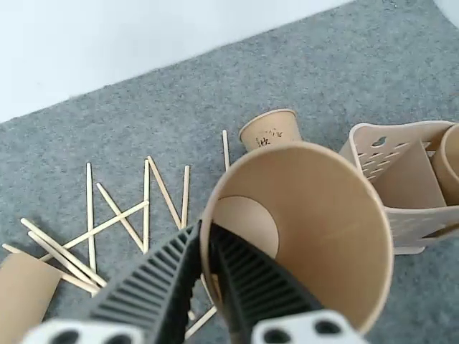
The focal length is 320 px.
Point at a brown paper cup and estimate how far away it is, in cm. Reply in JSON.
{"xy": [319, 211], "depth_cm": 15.1}
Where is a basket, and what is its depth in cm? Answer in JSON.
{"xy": [391, 154], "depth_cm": 29.7}
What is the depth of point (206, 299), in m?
0.339
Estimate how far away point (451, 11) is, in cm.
56.7
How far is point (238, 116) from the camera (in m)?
0.447
